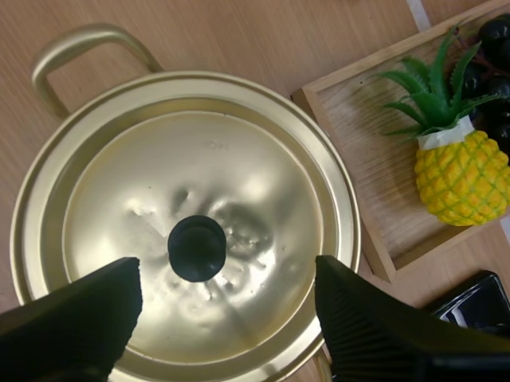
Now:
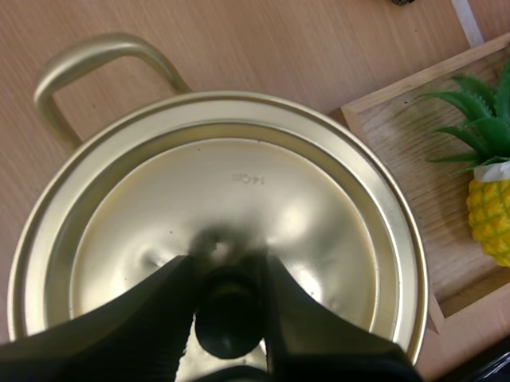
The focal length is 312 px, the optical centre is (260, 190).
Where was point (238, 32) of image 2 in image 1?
[209, 21]
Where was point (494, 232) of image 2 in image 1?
[433, 193]
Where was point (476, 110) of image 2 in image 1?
[415, 87]
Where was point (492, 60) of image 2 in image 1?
[437, 43]
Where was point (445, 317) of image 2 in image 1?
[397, 270]
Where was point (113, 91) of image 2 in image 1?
[97, 76]
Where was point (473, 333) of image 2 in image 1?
[425, 285]
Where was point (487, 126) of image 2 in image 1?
[422, 100]
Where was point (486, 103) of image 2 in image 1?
[423, 80]
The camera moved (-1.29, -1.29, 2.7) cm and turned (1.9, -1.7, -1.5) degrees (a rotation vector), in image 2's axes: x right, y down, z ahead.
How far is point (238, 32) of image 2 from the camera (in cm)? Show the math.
In image 1: (209, 21)
Lens distortion: small
With the camera's turn undone = (209, 21) rotated by (-1.9, 1.7, 1.5) degrees = (223, 34)
Shift in x = 223 - 238 = -15 px
Pixels from centre = 223 - 260 = -37 px
Depth = (focal length × move right - pixels from centre × move ahead) / shift = (312 × (-1.29) - (-37) × 2.7) / (-15) = (-402.48 - (-99.9)) / (-15) = -302.58 / (-15) = 20.2 cm
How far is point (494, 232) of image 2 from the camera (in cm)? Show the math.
In image 1: (433, 193)
Lens distortion: small
With the camera's turn undone = (433, 193) rotated by (-1.9, 1.7, 1.5) degrees = (445, 208)
Shift in x = 445 - 494 = -49 px
Pixels from centre = 445 - 260 = 185 px
Depth = (focal length × move right - pixels from centre × move ahead) / shift = (312 × (-1.29) - 185 × 2.7) / (-49) = (-402.48 - 499.5) / (-49) = -901.98 / (-49) = 18.4 cm
